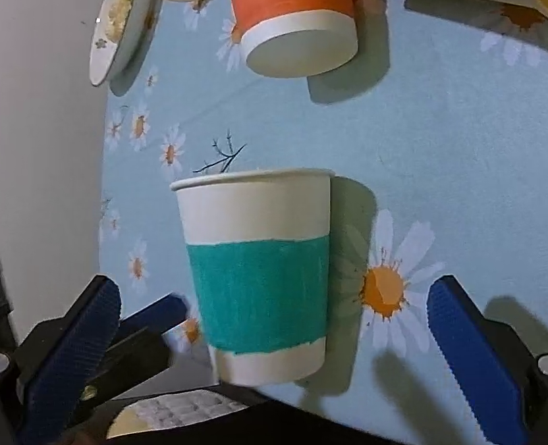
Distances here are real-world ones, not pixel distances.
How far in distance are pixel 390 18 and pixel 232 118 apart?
13.7cm

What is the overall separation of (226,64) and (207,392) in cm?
66.3

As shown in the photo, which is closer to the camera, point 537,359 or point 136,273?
point 537,359

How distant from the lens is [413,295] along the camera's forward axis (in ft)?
0.525

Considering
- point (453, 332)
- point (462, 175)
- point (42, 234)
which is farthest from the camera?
point (42, 234)

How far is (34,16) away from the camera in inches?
27.21

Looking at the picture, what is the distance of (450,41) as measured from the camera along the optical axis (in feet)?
0.472

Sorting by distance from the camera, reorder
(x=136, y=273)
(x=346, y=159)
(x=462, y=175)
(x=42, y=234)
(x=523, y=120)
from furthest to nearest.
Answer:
(x=42, y=234) > (x=136, y=273) > (x=346, y=159) > (x=462, y=175) > (x=523, y=120)

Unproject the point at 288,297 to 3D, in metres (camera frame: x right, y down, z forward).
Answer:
(0.006, 0.031, 0.167)

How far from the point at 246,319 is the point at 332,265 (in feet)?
0.178

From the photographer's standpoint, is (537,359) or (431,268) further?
(431,268)

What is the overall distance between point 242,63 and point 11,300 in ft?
2.290

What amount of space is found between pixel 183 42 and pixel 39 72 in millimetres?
563

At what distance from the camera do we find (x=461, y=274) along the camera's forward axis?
0.469ft

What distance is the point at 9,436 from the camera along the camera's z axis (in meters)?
0.052

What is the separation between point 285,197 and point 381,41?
3.52 inches

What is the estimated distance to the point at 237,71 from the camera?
0.272 m

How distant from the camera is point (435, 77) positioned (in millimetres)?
152

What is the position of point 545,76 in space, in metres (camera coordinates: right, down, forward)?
(0.097, -0.049, 0.114)

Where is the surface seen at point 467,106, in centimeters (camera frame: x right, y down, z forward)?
(7.6, -4.3, 14.0)

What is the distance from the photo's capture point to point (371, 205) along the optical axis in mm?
179

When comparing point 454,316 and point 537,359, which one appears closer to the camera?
point 537,359

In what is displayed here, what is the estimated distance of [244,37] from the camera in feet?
0.557
